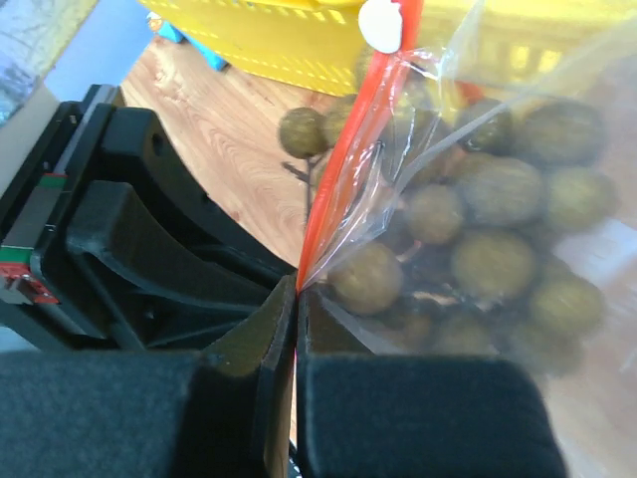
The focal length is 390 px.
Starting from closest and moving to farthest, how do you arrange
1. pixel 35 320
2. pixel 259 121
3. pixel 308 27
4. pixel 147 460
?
pixel 147 460 → pixel 35 320 → pixel 308 27 → pixel 259 121

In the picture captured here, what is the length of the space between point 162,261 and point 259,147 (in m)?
0.39

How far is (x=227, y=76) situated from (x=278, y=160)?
159mm

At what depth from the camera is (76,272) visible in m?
0.10

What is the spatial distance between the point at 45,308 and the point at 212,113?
1.551 feet

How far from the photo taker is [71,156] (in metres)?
0.11

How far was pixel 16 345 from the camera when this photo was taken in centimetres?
11.6

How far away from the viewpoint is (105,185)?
103mm

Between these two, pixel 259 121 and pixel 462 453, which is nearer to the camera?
pixel 462 453

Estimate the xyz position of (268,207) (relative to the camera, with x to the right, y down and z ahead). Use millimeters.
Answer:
(-57, -35, 471)

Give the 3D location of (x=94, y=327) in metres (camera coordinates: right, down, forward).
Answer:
(-0.066, 0.027, 0.115)

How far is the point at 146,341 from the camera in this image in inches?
5.64

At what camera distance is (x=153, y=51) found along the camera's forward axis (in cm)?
60.5

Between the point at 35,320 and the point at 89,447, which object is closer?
the point at 89,447

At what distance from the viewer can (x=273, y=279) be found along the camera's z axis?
163mm

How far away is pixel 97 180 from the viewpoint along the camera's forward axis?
104mm

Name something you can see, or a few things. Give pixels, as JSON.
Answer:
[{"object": "zip-top bag", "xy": [448, 91]}, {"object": "zipper", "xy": [349, 133]}]

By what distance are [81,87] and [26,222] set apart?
68.3 centimetres
